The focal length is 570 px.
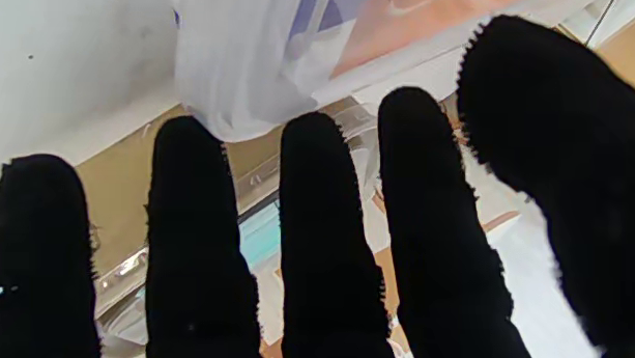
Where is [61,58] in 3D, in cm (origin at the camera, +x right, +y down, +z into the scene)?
(-8.2, -4.0, 19.0)

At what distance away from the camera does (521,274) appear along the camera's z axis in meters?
0.546

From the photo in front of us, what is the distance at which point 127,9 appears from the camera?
0.188m

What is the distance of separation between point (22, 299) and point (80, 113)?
0.137 m

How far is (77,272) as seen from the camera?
0.099 meters

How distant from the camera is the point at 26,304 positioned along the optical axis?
0.310 feet

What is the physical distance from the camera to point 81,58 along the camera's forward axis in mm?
195

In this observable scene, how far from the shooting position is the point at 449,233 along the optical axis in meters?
0.106

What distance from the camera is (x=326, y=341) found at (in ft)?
0.321

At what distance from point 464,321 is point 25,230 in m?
0.074

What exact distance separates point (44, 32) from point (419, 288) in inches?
5.51

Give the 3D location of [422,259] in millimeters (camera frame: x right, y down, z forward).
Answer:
(19, 15, 105)

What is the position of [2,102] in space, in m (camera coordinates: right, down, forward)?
(-0.100, -0.025, 0.190)

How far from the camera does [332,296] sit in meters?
0.103

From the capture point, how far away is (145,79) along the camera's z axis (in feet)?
0.739

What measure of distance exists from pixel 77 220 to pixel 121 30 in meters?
0.111
